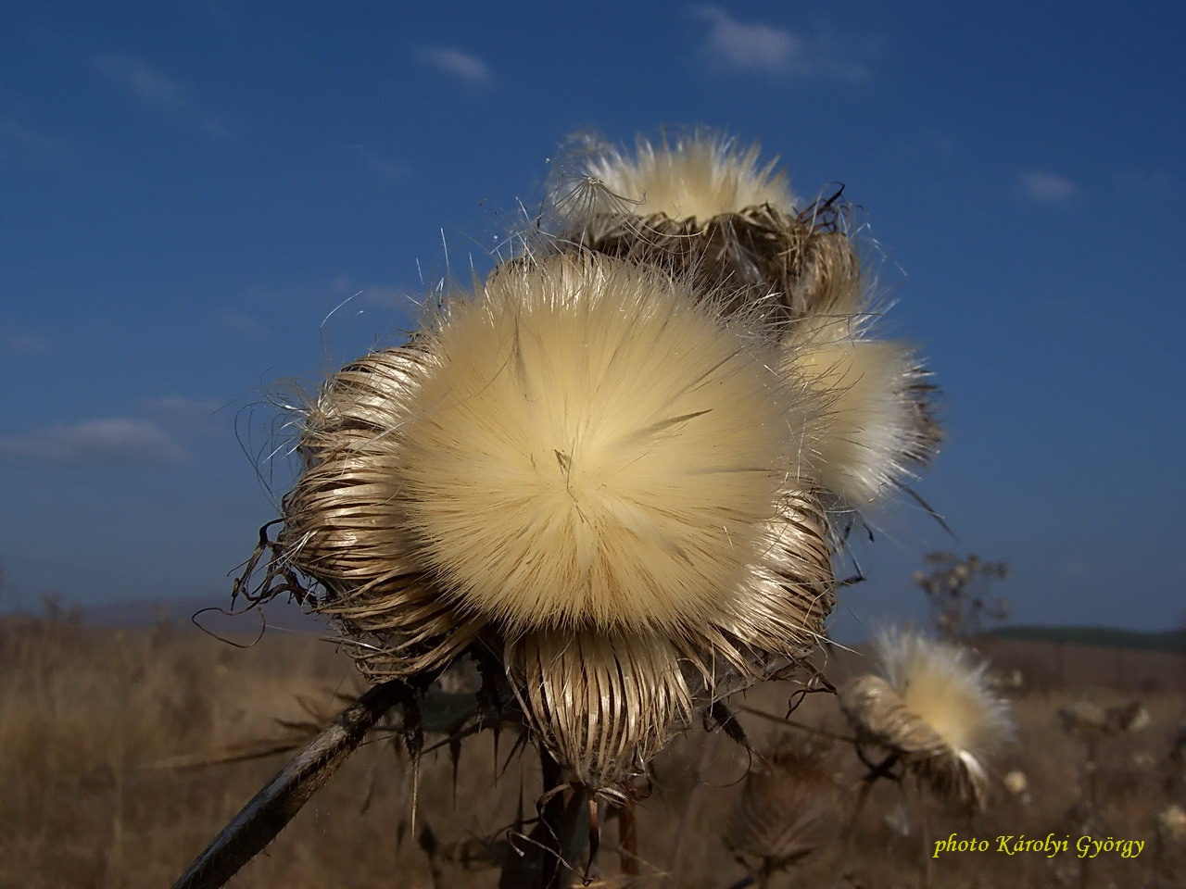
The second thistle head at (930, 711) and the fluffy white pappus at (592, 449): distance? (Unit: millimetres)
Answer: 170 mm
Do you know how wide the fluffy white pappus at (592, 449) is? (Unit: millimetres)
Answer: 42 mm
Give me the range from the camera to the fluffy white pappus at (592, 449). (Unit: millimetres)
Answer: 129 mm
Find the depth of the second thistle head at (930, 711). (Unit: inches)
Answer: 10.5 in
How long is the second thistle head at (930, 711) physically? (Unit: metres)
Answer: 0.044 m
